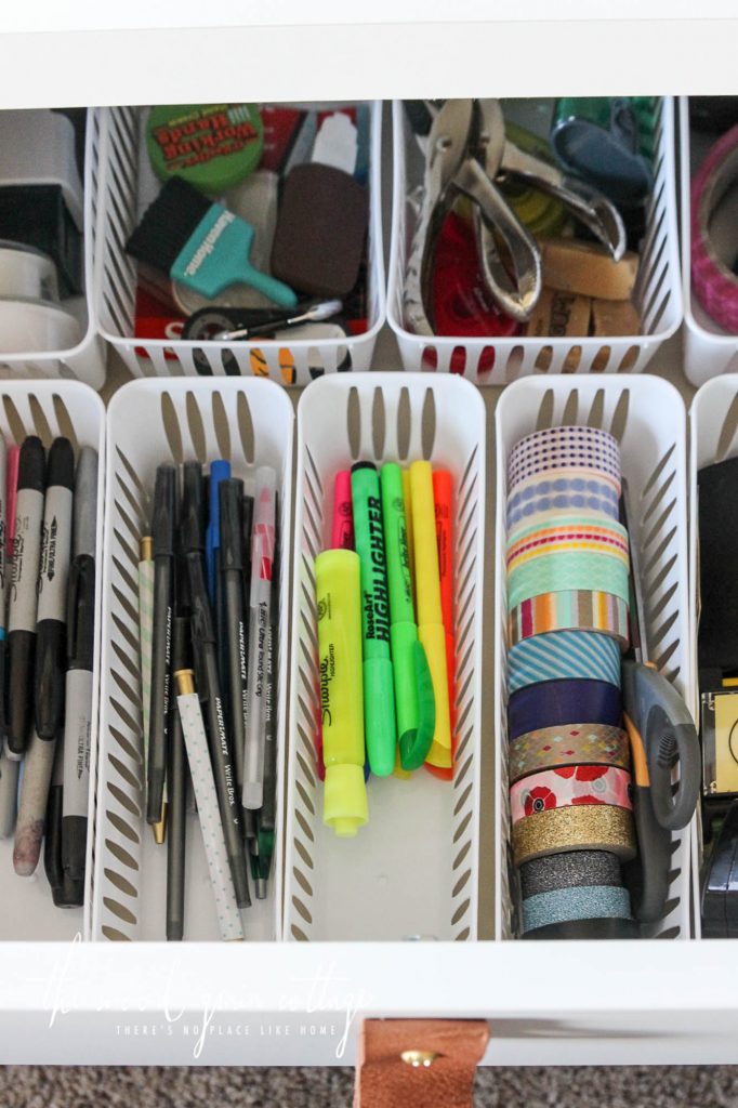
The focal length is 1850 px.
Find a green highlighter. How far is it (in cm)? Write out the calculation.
Location: (373, 619)
Edge pixels: (365, 462), (384, 775)
Apparent size = sqrt((384 - 365)**2 + (775 - 462)**2) = 314 px
Real size ~ 13.0 cm
Depth = focal length * real size / apparent size = 1850 * 13.0 / 314 = 76.6 cm
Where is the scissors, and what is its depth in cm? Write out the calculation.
Location: (655, 755)
Edge pixels: (626, 483), (661, 915)
Apparent size = sqrt((661 - 626)**2 + (915 - 483)**2) = 433 px
Real size ~ 16.6 cm
Depth = focal length * real size / apparent size = 1850 * 16.6 / 433 = 70.9 cm
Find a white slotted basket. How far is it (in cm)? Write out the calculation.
Location: (422, 808)
Edge pixels: (382, 936), (391, 373)
Apparent size = sqrt((391 - 382)**2 + (936 - 373)**2) = 563 px
Real size ~ 23.4 cm
Depth = focal length * real size / apparent size = 1850 * 23.4 / 563 = 76.9 cm
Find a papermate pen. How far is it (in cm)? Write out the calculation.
Location: (268, 727)
Edge pixels: (262, 896), (278, 504)
Apparent size = sqrt((278 - 262)**2 + (896 - 504)**2) = 392 px
Real size ~ 15.8 cm
Depth = focal length * real size / apparent size = 1850 * 15.8 / 392 = 74.6 cm
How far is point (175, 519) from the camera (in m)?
0.785
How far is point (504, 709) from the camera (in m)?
0.755
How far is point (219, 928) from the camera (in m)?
0.748
